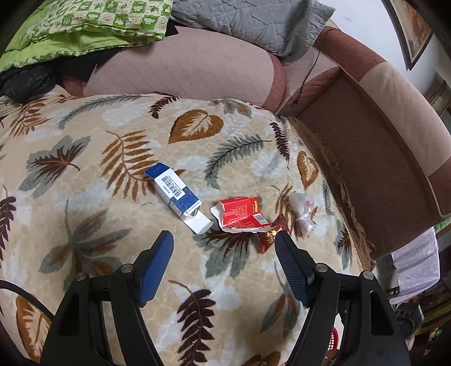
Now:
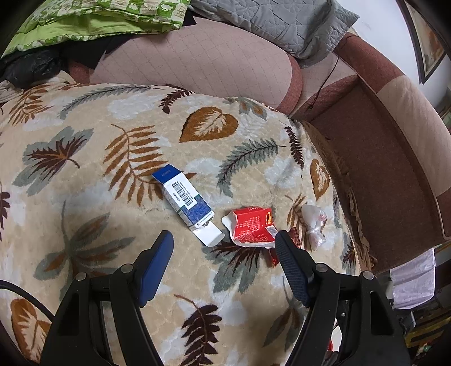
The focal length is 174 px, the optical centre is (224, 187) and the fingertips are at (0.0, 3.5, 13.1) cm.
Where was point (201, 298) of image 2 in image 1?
[194, 283]
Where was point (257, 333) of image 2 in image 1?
[253, 318]
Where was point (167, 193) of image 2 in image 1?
[158, 187]
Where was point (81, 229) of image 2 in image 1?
[83, 223]
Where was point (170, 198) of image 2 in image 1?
[161, 191]
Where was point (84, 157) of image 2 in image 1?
[83, 161]
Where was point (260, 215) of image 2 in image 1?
[246, 203]
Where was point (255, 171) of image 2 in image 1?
[241, 165]
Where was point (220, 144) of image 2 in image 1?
[206, 142]
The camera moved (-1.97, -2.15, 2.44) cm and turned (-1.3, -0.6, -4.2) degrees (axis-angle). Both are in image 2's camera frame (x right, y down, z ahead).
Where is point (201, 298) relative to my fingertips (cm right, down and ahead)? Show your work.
Match in image 1: (194, 283)
Lens distortion: too large to triangulate
Depth by eye: about 20.2 cm
Right of the camera: about -3.2 cm
Down from the camera: about 15.4 cm
Offset = (right, down, depth) - fingertips = (-3.2, 15.4, 20.2) - (0.0, 3.5, 13.1) = (-3.2, 11.9, 7.1) cm
Between the fingers? no
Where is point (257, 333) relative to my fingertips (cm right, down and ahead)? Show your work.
Match in image 1: (253, 318)
Lens distortion: too large to triangulate
Depth by eye: about 19.9 cm
Right of the camera: about 5.3 cm
Down from the camera: about 23.2 cm
Offset = (right, down, depth) - fingertips = (5.3, 23.2, 19.9) - (0.0, 3.5, 13.1) = (5.3, 19.7, 6.8) cm
Between the fingers? no
